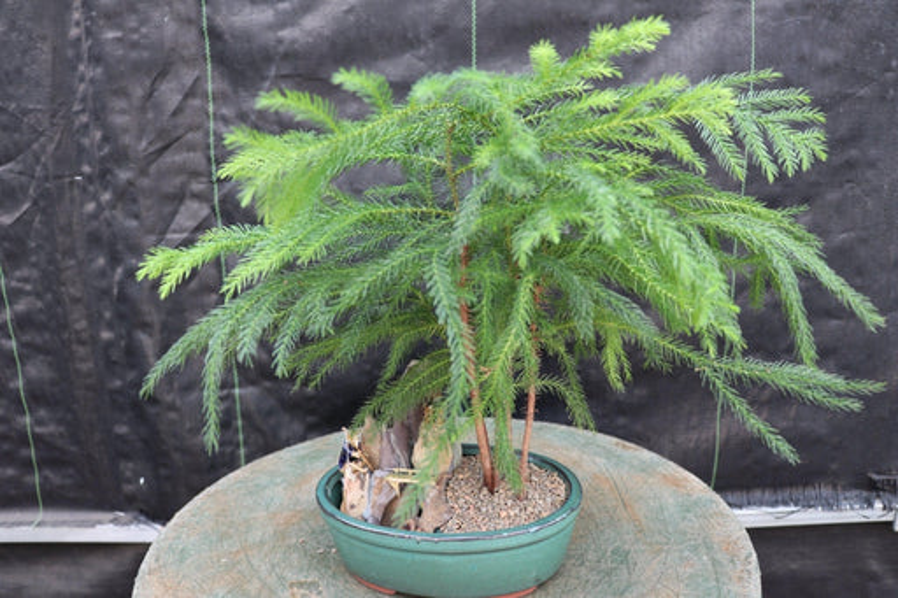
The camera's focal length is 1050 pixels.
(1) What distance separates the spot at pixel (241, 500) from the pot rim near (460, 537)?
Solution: 30 centimetres
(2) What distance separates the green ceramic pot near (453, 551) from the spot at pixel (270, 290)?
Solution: 24 centimetres
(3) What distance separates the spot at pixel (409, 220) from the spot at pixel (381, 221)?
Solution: 2 centimetres
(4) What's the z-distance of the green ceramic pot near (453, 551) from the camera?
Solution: 81 centimetres
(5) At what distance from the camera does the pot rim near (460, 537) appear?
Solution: 80 centimetres
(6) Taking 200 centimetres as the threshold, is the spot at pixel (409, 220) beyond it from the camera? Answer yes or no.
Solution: no
